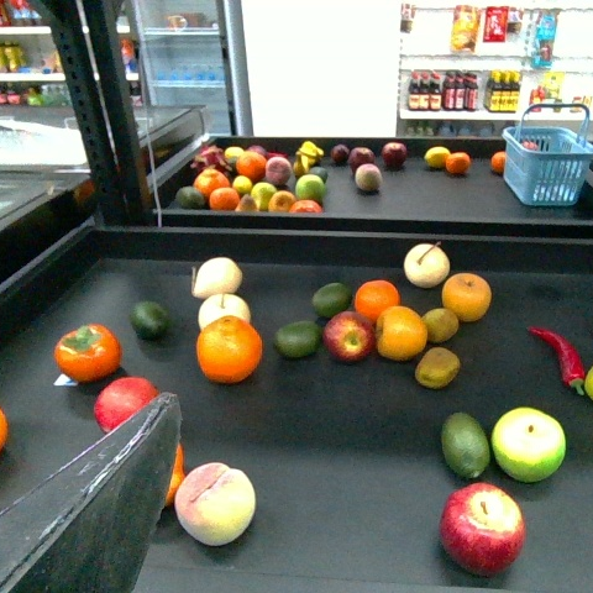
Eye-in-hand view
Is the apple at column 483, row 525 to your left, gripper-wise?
No
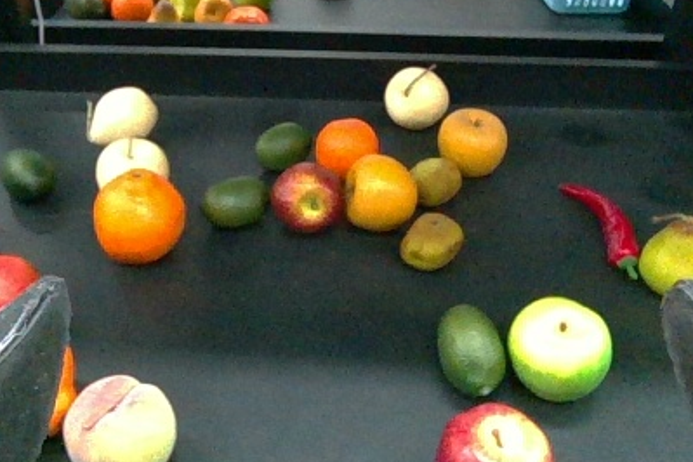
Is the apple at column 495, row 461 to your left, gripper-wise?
No
